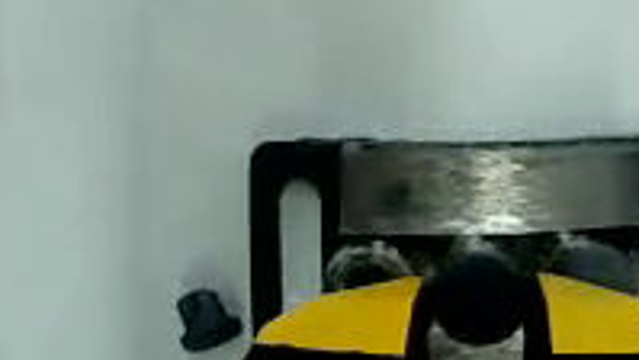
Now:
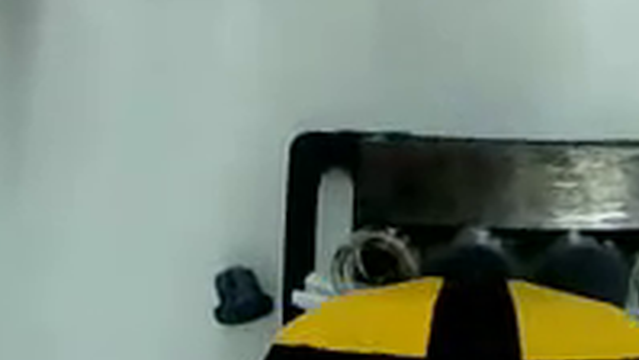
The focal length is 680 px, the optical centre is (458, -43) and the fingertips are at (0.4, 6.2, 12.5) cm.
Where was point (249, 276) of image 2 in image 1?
[214, 299]
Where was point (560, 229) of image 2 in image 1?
[548, 231]
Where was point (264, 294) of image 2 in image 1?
[231, 316]
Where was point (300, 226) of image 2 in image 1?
[265, 243]
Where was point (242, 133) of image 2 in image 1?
[194, 145]
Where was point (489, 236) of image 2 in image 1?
[481, 241]
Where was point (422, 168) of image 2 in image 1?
[406, 176]
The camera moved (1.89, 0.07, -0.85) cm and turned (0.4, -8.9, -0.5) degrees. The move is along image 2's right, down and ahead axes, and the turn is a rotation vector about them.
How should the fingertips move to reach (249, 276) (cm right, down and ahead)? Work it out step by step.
Same point in image 1: (214, 299)
Lens distortion: too large to triangulate
Estimated depth: about 18.3 cm
Right of the camera: about -6.4 cm
Down from the camera: about 9.7 cm
From the fingertips = (right, down, depth) - fingertips = (-6.4, 9.7, 18.3) - (0.4, 6.2, 12.5) = (-6.8, 3.5, 5.8) cm
Would the fingertips close on that exact spot? no
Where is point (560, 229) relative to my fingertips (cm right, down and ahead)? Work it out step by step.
Same point in image 1: (548, 231)
Lens distortion: significant, but it mostly cancels in the depth
With the camera's turn undone = (548, 231) rotated by (-0.4, 8.9, 0.5) degrees = (657, 247)
Disparity in x = 657 - 560 = 97 px
Pixels from centre = 657 - 458 = 199 px
Depth = (focal length * move right - pixels from centre * move ahead) / disparity = (680 * 1.89 - 199 * (-0.85)) / 97 = (1285.2 - (-169.15)) / 97 = 1454.35 / 97 = 15.0 cm
Right of the camera: about 2.4 cm
Down from the camera: about 6.5 cm
From the fingertips = (right, down, depth) - fingertips = (2.4, 6.5, 15.0) - (0.4, 6.2, 12.5) = (2.0, 0.3, 2.5) cm
Would the fingertips close on that exact spot? no
